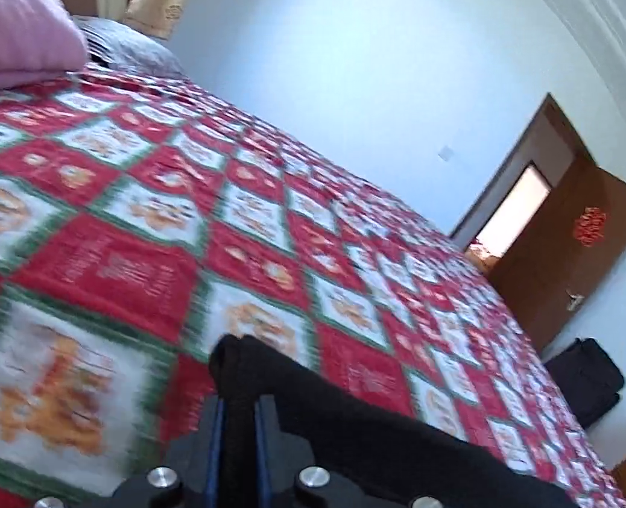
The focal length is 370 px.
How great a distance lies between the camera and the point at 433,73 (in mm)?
2245

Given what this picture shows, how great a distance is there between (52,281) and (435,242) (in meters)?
1.31

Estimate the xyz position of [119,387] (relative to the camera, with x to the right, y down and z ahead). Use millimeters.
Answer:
(-84, 57, 137)

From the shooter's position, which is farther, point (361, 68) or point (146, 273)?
point (361, 68)

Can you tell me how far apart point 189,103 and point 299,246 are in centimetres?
61.7

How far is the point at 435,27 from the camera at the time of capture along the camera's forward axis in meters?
2.09

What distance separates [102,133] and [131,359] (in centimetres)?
33.2

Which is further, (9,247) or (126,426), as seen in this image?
(9,247)

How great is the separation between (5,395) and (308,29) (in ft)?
8.04

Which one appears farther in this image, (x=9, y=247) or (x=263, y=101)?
(x=263, y=101)

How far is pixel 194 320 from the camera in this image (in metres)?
0.20

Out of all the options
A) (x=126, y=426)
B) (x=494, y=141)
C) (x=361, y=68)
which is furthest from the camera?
(x=494, y=141)

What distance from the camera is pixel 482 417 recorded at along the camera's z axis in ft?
1.26

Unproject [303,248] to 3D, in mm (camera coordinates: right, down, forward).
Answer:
(-11, -6, 423)

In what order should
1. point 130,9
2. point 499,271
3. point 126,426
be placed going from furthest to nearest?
point 499,271 → point 130,9 → point 126,426

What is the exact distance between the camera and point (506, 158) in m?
2.56

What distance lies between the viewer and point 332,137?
2.38 metres

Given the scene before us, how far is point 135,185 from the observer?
11.76 inches

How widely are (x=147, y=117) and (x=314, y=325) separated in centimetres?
44.1

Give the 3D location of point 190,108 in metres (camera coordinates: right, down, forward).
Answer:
(-0.266, -0.349, 0.782)

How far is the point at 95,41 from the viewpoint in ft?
2.47

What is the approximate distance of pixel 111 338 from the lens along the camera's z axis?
0.15 m

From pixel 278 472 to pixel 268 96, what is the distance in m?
2.40
